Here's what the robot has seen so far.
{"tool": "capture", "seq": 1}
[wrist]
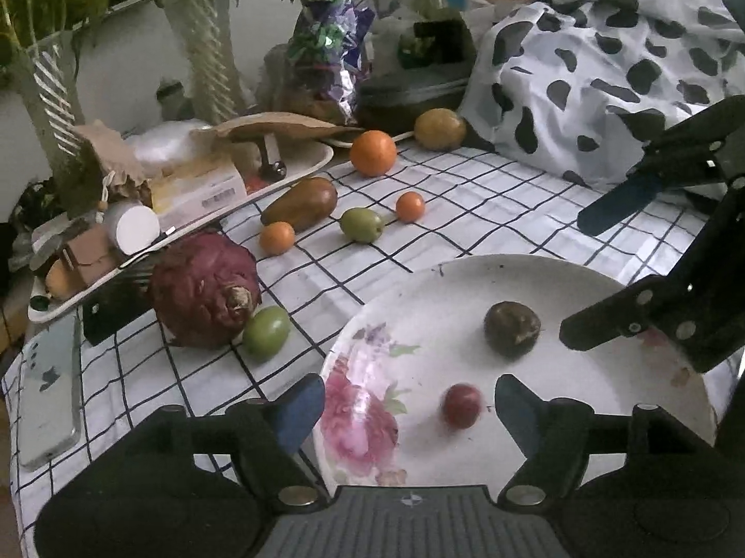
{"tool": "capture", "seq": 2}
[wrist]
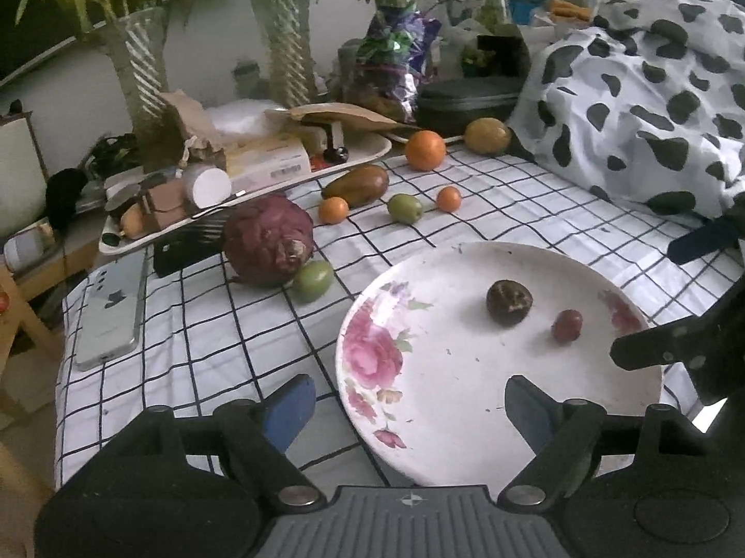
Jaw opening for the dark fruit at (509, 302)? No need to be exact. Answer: about 3 cm
